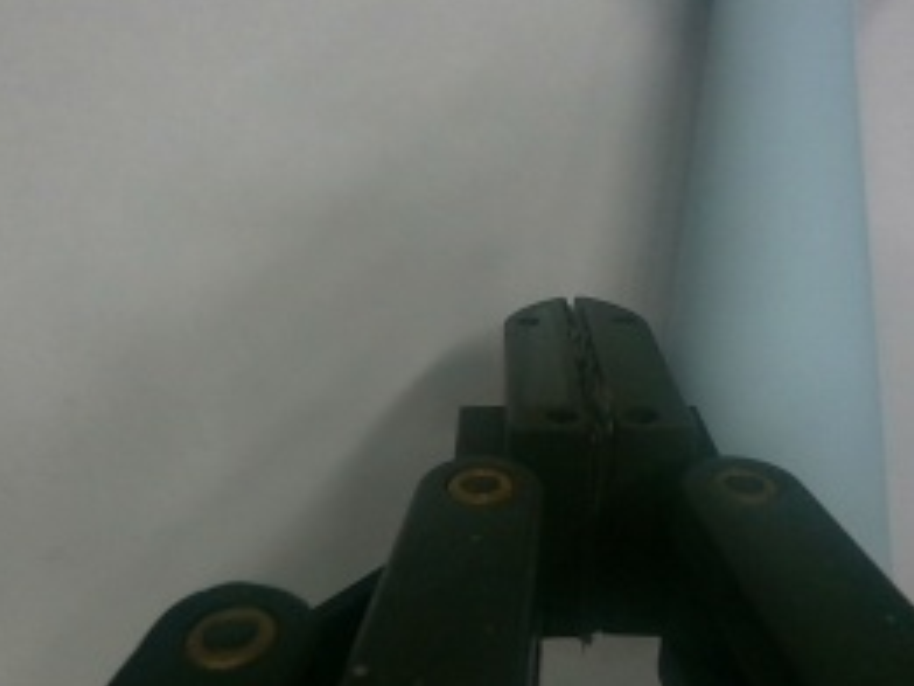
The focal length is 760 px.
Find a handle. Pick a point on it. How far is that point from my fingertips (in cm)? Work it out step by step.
Where the fingertips would meet: pixel (562, 390), depth: about 11.4 cm
Handle: pixel (779, 236), depth: about 9.7 cm
Forward = object depth - fingertip depth = 9.7 - 11.4 = -1.7 cm
Right of the fingertips: about 2.6 cm
Down from the fingertips: about -2.1 cm
Total distance = sqrt(forward^2 + right^2 + down^2) = sqrt((-1.7)^2 + 2.6^2 + (-2.1)^2) = 3.7 cm
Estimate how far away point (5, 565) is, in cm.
11.6
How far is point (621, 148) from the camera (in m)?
0.13
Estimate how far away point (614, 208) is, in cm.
12.5
